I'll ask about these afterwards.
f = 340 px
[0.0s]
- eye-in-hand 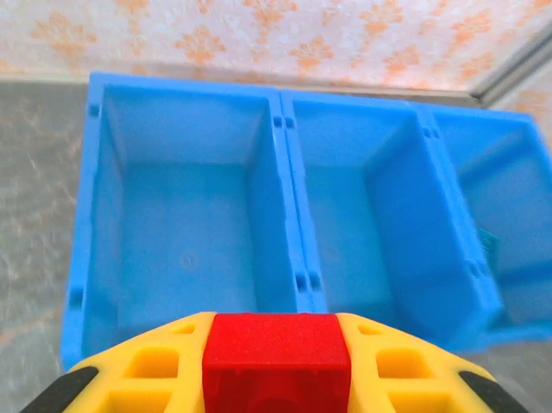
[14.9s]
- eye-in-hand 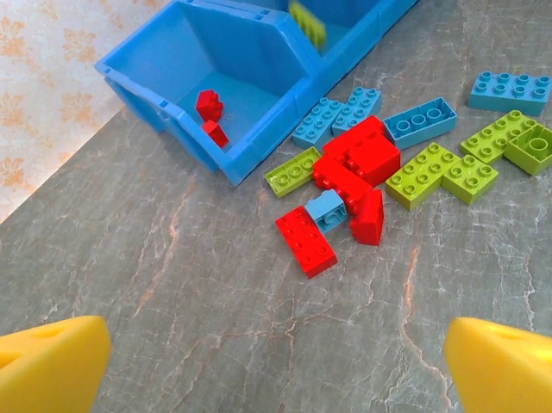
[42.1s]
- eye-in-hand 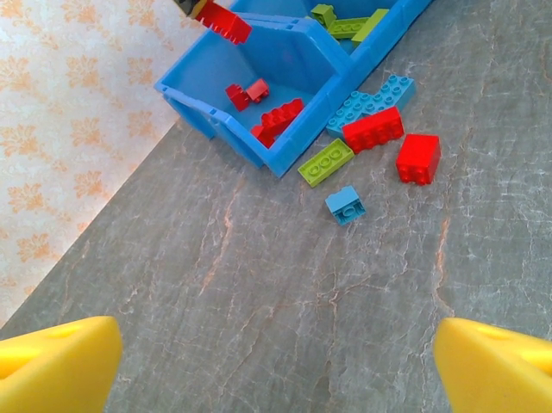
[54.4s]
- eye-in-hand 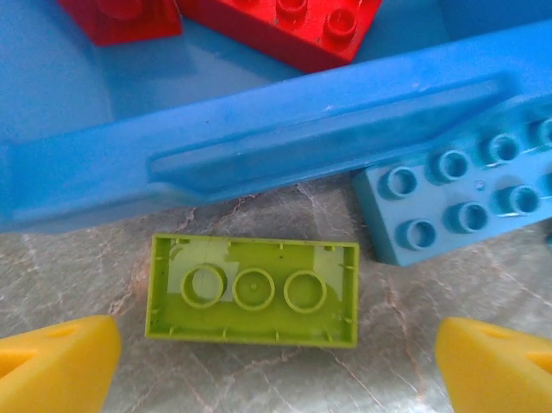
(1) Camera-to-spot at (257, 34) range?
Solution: ~11.3 cm
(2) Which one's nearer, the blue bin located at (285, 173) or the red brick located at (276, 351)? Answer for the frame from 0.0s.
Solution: The red brick
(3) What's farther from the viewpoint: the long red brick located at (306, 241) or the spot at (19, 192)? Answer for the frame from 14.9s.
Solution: The spot at (19, 192)
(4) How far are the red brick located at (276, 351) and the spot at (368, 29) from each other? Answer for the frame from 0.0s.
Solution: ~45.9 cm
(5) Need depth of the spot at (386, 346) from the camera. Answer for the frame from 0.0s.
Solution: ~7.2 cm
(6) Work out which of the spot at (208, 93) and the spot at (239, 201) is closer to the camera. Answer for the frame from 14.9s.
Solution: The spot at (239, 201)
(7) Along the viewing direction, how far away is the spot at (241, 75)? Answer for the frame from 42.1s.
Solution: ~57.2 cm
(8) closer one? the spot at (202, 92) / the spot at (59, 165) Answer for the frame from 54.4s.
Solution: The spot at (59, 165)
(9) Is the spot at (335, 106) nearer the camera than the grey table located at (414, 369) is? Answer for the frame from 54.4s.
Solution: Yes
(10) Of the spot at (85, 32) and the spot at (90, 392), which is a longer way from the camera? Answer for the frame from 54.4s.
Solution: The spot at (85, 32)
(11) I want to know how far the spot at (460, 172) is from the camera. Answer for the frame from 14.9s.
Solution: ~30.0 cm
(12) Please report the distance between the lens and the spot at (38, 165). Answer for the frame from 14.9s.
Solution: ~53.4 cm
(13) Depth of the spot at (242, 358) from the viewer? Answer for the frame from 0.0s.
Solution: ~6.3 cm
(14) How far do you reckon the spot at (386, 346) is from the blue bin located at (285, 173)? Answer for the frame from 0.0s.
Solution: ~20.4 cm
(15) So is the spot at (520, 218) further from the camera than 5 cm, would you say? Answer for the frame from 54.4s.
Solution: Yes
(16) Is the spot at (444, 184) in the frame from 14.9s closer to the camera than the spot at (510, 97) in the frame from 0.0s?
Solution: Yes
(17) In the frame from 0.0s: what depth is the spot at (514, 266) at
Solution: ~39.5 cm
